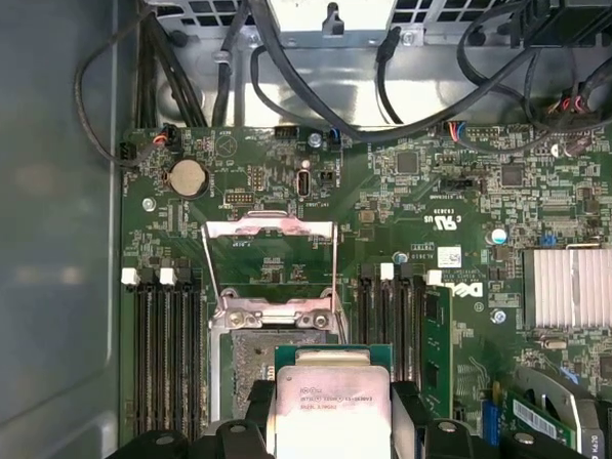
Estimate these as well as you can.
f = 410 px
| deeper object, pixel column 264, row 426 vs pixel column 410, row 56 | pixel column 410, row 56 |
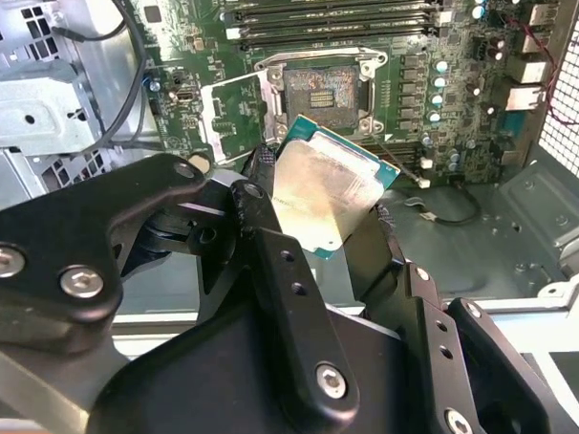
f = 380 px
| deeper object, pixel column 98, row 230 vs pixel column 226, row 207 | pixel column 226, row 207 |
